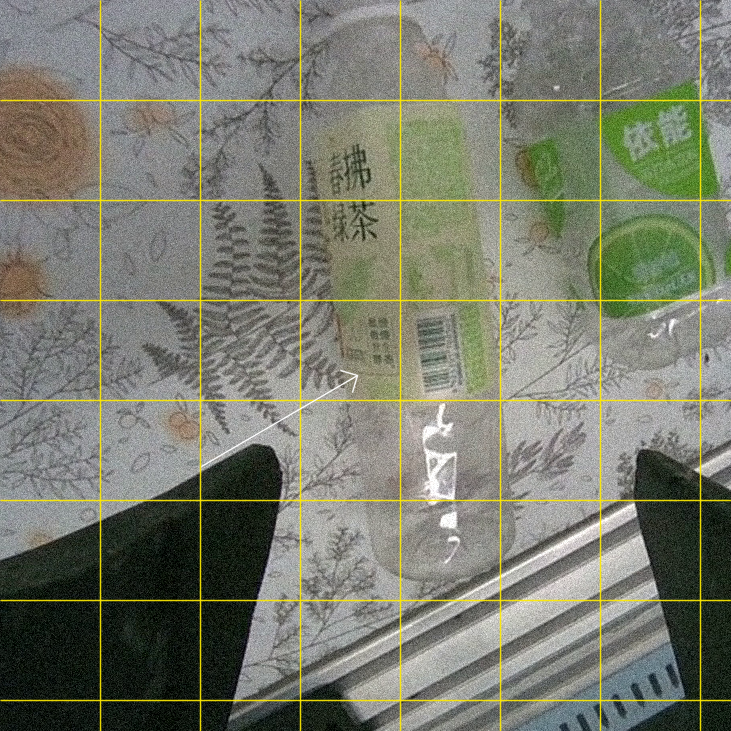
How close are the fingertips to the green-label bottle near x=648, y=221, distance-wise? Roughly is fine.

Around 126 mm to the green-label bottle near x=648, y=221.

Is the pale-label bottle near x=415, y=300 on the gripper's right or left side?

Easy: left.

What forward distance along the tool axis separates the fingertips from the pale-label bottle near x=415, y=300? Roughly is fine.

Roughly 71 mm ahead of the tips.

